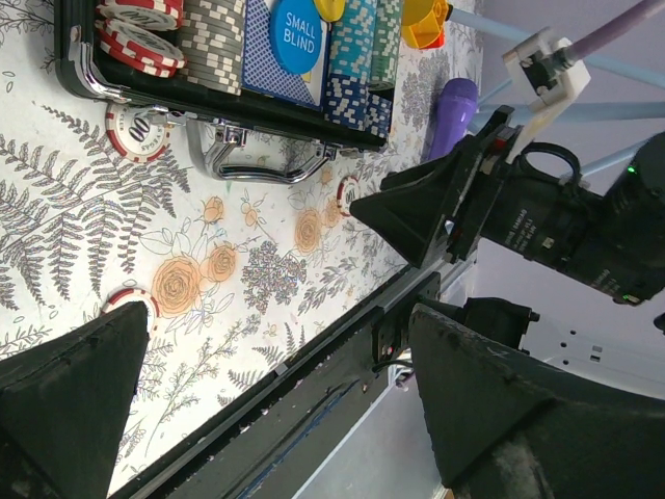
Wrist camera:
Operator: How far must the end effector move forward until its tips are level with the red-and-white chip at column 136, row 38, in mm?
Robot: About 123 millimetres along the axis.
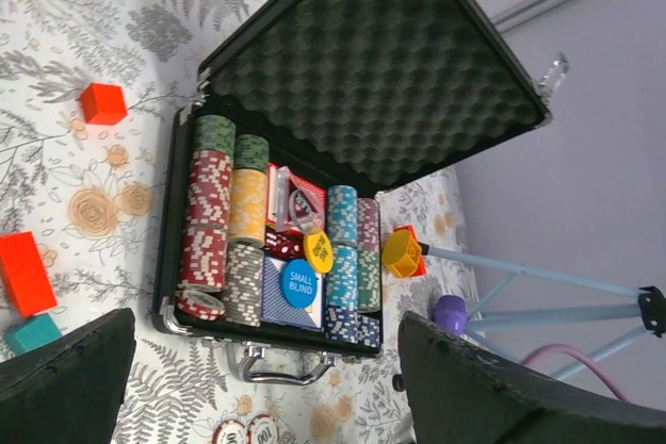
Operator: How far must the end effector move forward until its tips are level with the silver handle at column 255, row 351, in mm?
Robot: About 121 millimetres along the axis.
